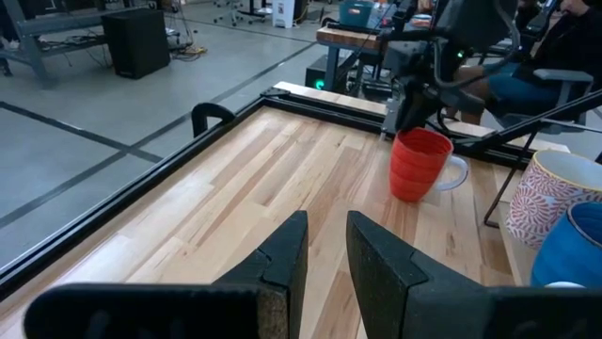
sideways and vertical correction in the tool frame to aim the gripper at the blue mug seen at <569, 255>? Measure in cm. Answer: 24.0 centimetres right, 11.5 centimetres down
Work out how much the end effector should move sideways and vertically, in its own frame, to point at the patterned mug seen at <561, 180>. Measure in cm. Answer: 27.4 centimetres right, 6.7 centimetres down
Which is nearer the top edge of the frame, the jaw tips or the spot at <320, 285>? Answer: The jaw tips
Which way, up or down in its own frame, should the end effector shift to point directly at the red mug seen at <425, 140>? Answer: Down
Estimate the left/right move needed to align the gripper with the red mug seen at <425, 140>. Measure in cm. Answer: 18.9 centimetres right
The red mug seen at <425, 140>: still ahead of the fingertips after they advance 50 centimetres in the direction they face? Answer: No
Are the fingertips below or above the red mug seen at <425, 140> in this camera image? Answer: Below
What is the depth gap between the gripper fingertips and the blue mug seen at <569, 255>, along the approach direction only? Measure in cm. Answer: 14.4 centimetres
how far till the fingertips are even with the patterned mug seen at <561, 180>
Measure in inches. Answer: 8.4 inches
